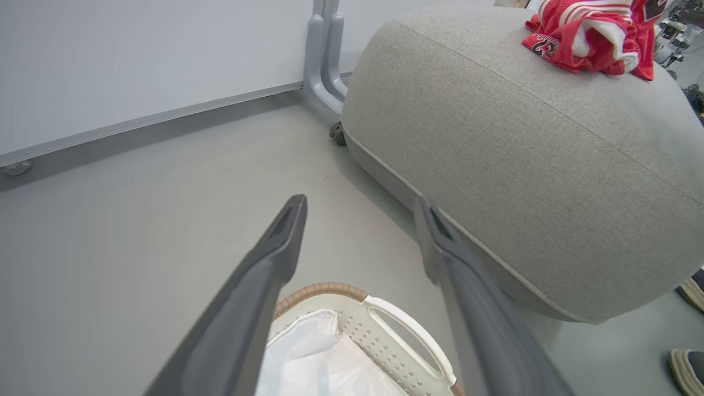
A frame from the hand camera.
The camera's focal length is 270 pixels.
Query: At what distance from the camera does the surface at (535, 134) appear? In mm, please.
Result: 323 millimeters.
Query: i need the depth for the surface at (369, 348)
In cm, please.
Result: 32.5 centimeters.
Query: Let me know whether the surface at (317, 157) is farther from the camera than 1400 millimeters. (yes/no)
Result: No.
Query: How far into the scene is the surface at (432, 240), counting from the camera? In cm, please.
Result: 8.4 centimeters.
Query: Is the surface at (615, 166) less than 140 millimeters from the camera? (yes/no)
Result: No.
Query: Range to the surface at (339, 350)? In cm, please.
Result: 33.2 centimeters.
